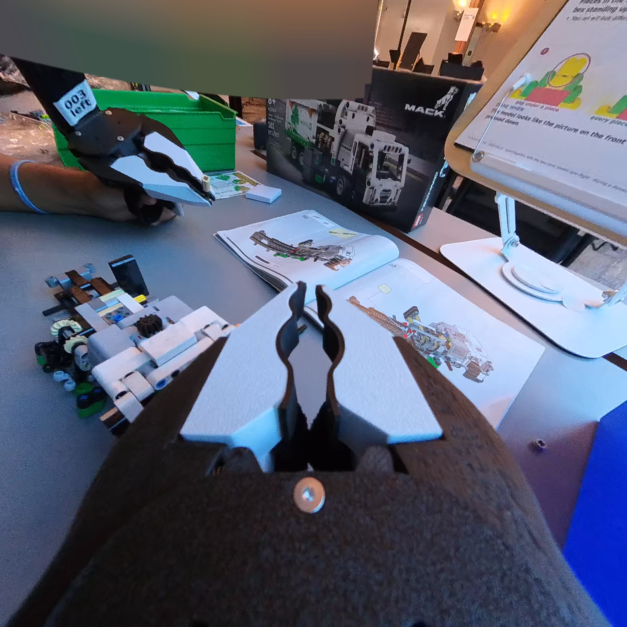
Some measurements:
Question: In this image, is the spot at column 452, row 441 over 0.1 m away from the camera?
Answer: No

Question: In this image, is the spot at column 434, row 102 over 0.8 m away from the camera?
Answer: No

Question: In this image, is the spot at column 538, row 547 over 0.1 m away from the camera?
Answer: No

